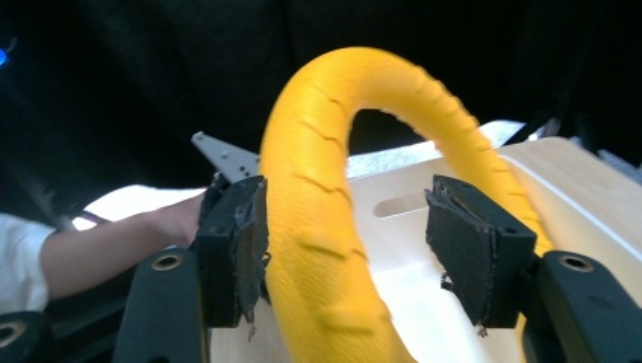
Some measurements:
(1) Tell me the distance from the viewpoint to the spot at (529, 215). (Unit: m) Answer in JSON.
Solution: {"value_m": 0.288}
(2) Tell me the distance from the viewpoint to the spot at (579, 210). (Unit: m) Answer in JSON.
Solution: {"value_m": 0.251}
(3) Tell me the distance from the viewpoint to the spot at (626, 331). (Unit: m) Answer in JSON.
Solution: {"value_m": 0.050}
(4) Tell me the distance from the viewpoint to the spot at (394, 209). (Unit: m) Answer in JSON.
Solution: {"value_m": 0.362}
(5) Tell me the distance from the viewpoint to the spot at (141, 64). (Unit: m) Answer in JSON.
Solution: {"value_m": 1.092}
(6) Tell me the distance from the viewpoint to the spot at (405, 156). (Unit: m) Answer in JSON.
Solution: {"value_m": 1.451}
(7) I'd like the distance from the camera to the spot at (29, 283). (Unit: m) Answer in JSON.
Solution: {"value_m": 0.410}
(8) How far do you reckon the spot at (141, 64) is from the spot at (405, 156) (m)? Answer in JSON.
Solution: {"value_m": 1.072}
